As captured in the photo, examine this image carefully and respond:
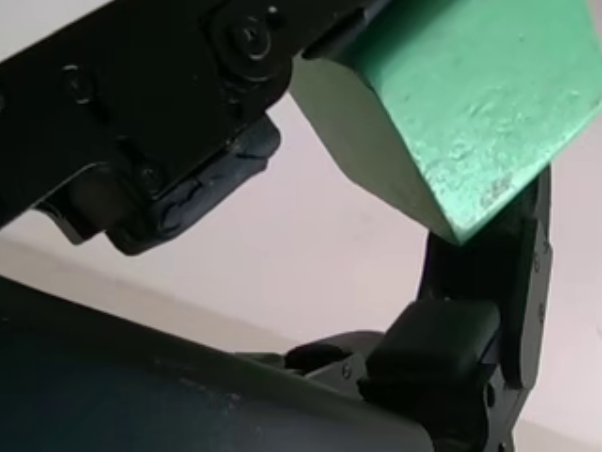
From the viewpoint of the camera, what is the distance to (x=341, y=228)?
0.526m

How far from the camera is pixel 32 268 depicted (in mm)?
657

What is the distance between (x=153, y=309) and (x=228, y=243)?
0.135 meters

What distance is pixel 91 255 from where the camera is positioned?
649mm

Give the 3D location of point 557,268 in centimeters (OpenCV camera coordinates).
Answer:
(17.9, 2.9, 50.0)

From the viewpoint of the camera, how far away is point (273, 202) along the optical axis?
1.702 feet

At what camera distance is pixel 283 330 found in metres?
0.689

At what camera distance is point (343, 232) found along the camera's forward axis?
0.528 meters

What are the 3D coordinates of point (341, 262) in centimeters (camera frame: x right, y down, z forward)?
(3.2, 2.8, 56.5)

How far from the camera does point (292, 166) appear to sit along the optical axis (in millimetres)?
479

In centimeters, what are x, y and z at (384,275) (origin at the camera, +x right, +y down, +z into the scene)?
(6.5, 3.8, 56.6)

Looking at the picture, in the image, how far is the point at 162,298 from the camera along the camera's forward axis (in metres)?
0.680

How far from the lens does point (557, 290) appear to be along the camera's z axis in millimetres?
524
